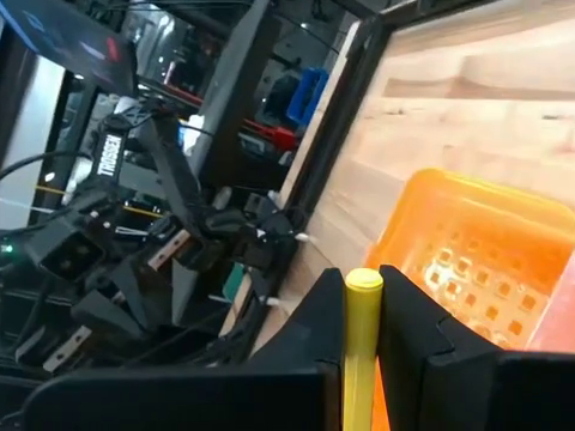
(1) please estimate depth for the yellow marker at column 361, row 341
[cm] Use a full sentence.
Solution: The z-distance from the camera to the yellow marker at column 361, row 341 is 8.8 cm.
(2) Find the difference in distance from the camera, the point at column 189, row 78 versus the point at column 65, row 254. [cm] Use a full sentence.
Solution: Along the optical axis, the point at column 189, row 78 is offset behind the point at column 65, row 254 by 276.5 cm.
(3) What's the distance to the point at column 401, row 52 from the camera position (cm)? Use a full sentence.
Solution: The distance between the lens and the point at column 401, row 52 is 48.4 cm.
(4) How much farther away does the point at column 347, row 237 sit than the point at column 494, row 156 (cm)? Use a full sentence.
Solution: Depth-wise, the point at column 347, row 237 exceeds the point at column 494, row 156 by 16.4 cm.
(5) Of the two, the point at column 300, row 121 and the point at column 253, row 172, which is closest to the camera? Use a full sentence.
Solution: Of the two, the point at column 300, row 121 and the point at column 253, row 172, the one nearest the camera is the point at column 253, row 172.
